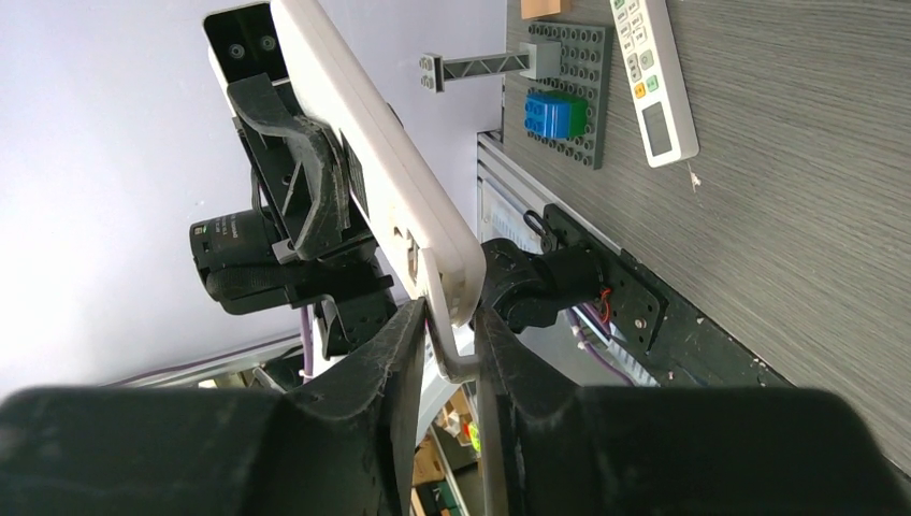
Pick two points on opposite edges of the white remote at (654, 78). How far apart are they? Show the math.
Actual span ~ 3.6 cm
Edges: (631, 84), (680, 72)
Apparent span = sqrt((680 - 631)**2 + (84 - 72)**2) = 50 px
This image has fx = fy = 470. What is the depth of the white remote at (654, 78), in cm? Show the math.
Distance from the camera = focal length * actual span / apparent span = 470 * 3.6 / 50 = 33.8 cm
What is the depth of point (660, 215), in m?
0.399
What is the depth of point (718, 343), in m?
0.369
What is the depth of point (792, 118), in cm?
27.4
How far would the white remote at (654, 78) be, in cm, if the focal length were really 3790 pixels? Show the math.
Distance from the camera = focal length * actual span / apparent span = 3790 * 3.6 / 50 = 272.9 cm
